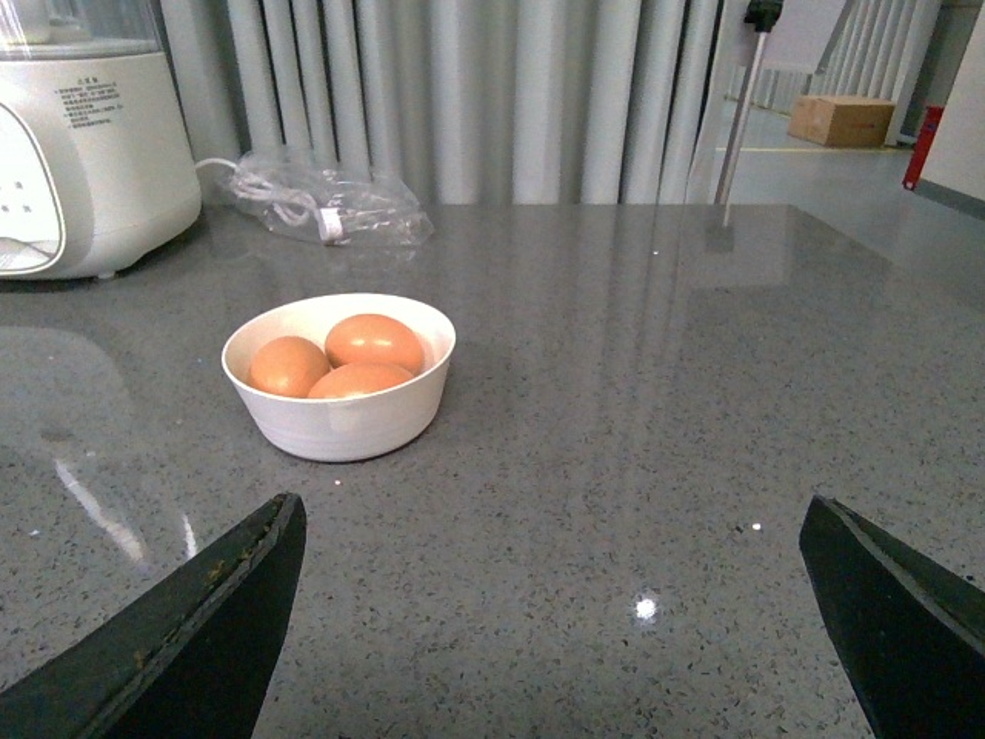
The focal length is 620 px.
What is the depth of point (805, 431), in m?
0.338
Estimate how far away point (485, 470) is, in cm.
30.9
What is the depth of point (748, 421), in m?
0.349
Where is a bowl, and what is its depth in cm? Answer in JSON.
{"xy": [340, 430], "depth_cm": 28.9}
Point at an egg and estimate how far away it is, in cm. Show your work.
Pixel: (367, 337)
Edges: (327, 337), (422, 347)
Size in pixels = sqrt((422 - 327)^2 + (347 - 337)^2) = 96 px
Real size ≈ 5.4 cm
Distance from the camera = focal length * real size / size in pixels = 620 * 5.4 / 96 = 34.9 cm
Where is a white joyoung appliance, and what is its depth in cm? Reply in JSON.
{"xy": [97, 168], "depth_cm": 46.6}
